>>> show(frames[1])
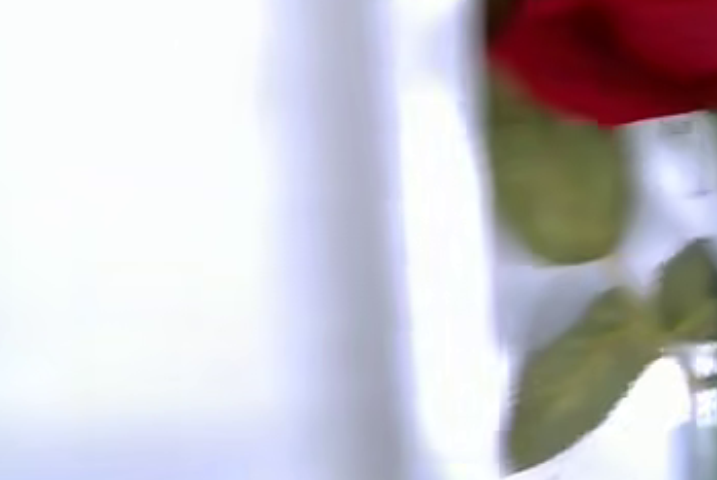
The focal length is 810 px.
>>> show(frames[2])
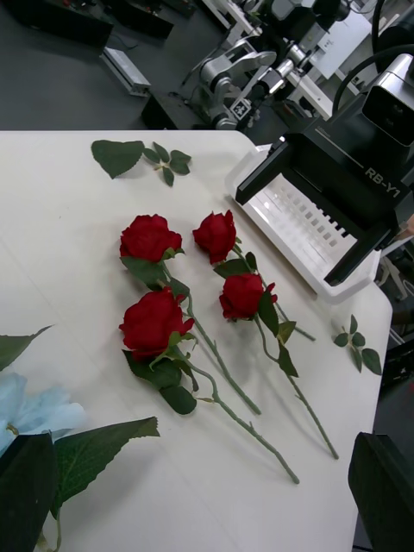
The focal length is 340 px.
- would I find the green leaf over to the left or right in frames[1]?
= right
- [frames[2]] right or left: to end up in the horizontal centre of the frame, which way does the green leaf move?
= right
